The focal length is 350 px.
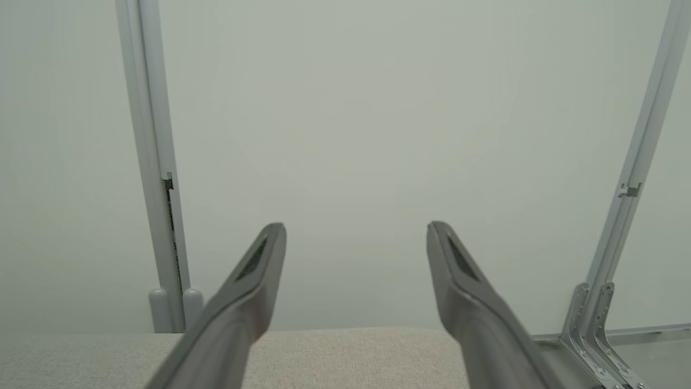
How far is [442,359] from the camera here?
43.2 cm

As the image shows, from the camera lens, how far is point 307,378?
0.392 meters

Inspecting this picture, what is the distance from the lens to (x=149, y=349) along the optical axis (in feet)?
1.383

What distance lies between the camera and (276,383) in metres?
0.385

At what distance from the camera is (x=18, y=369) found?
14.93 inches
